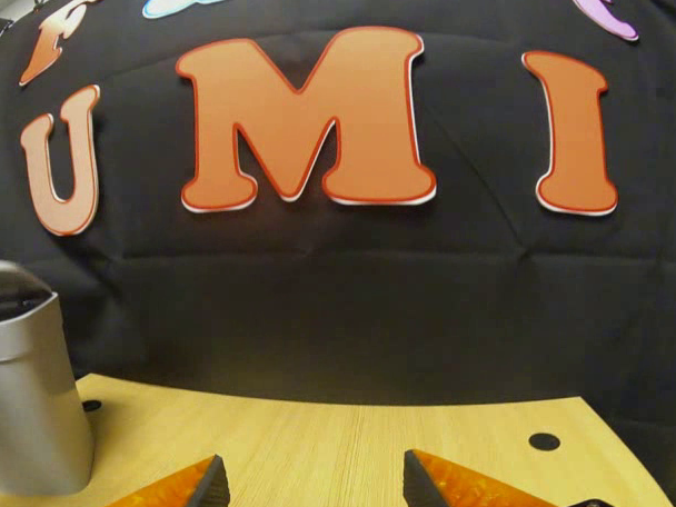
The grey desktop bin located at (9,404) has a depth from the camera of 23 centimetres.
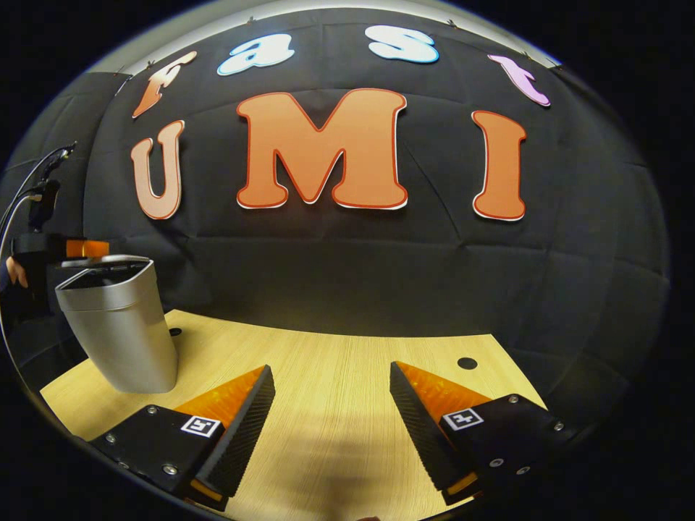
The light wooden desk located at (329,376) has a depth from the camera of 43 centimetres.
